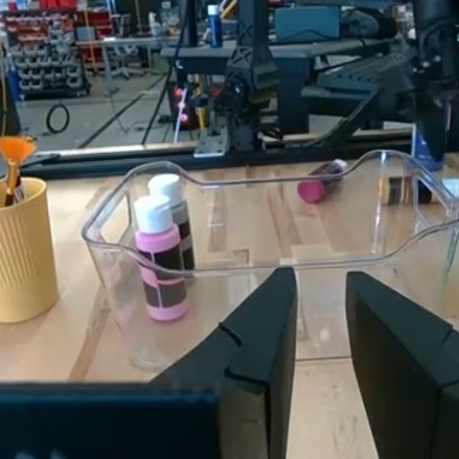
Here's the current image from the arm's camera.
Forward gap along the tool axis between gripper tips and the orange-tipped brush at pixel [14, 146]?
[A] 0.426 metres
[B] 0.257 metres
B

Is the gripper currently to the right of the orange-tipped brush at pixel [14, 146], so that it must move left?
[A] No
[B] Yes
B

